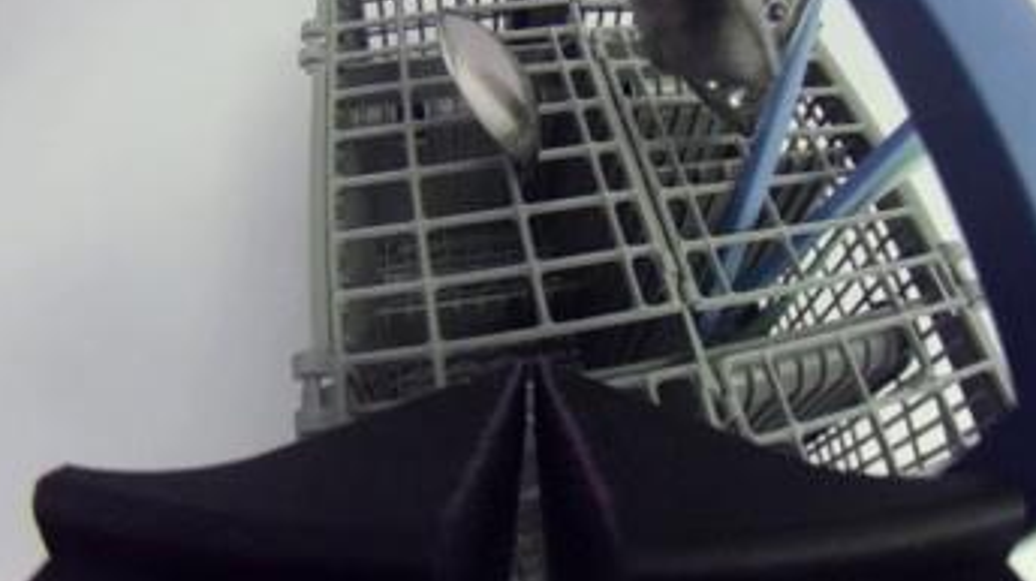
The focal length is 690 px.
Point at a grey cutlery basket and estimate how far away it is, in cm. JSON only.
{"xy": [329, 142], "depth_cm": 14.5}
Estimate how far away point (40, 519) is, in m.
0.040
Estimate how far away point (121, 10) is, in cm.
37.4
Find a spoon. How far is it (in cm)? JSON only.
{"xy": [483, 82], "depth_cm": 13.0}
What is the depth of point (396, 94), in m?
0.159
